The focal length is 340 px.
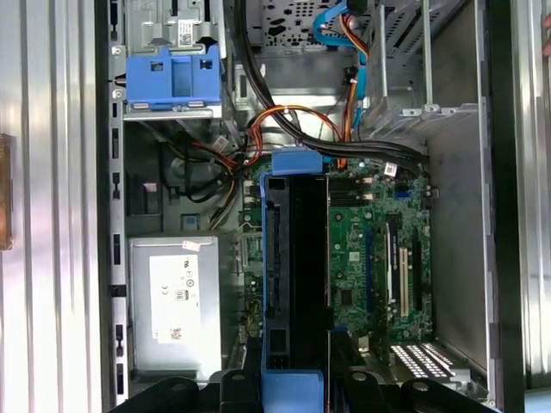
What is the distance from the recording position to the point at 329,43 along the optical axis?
1.139 feet

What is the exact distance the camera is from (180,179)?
45.3 cm

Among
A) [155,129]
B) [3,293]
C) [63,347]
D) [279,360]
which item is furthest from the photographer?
[3,293]

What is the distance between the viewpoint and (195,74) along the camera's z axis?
0.291 meters

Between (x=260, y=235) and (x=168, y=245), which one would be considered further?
(x=260, y=235)

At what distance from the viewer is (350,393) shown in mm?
100

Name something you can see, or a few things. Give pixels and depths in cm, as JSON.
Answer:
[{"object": "grey power-supply box", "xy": [173, 297], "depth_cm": 30.0}, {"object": "motherboard", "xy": [379, 259], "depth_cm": 38.8}, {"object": "disk", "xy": [297, 268], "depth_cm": 12.8}]

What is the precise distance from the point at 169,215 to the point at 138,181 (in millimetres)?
154

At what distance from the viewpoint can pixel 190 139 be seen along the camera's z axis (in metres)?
0.398

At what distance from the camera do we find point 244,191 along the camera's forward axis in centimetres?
43.5

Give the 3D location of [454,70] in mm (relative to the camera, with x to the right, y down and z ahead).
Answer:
(191, -149, 360)

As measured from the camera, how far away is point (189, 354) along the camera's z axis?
11.81 inches

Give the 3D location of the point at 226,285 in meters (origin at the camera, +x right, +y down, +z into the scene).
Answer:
(-0.050, 0.076, 0.345)

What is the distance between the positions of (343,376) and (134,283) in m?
0.239

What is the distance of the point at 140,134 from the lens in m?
0.352

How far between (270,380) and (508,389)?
276mm

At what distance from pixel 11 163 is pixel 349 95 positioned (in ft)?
1.498

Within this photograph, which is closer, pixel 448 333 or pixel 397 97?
pixel 448 333
